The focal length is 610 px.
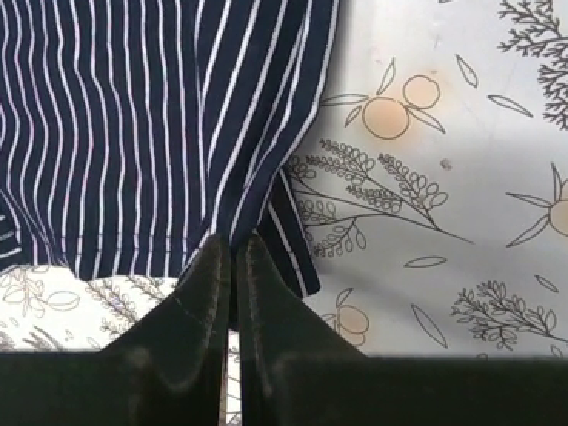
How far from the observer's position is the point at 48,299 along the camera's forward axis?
0.24m

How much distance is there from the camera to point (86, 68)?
184mm

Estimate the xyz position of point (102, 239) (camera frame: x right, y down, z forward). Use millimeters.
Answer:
(-62, 9, 204)

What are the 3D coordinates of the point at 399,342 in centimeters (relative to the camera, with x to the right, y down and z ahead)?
(3.1, 3.5, 17.1)

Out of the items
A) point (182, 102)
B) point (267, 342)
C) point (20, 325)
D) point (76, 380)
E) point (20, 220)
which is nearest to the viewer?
point (76, 380)

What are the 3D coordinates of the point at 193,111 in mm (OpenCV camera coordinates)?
(-27, -30, 174)

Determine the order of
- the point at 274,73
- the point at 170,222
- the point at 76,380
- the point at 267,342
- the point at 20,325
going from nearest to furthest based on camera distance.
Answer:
the point at 76,380, the point at 267,342, the point at 274,73, the point at 170,222, the point at 20,325

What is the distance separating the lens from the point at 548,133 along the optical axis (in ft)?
0.44

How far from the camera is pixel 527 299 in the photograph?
5.89 inches

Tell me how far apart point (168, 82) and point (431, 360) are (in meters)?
0.15

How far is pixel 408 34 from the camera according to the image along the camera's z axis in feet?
0.45

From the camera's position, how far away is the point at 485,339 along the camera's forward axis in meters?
0.16

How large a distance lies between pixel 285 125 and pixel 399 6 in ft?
0.13

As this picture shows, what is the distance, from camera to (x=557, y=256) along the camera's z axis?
142 millimetres

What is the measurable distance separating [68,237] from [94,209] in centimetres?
1.6

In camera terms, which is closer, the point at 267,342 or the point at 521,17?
the point at 267,342

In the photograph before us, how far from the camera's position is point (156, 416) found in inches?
1.64

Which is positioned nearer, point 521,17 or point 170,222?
point 521,17

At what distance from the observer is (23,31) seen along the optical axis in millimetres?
190

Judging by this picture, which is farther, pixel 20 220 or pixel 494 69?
pixel 20 220

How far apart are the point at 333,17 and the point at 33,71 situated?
0.11 m

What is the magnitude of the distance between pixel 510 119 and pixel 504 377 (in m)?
0.11

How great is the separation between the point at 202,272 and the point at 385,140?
0.202 ft
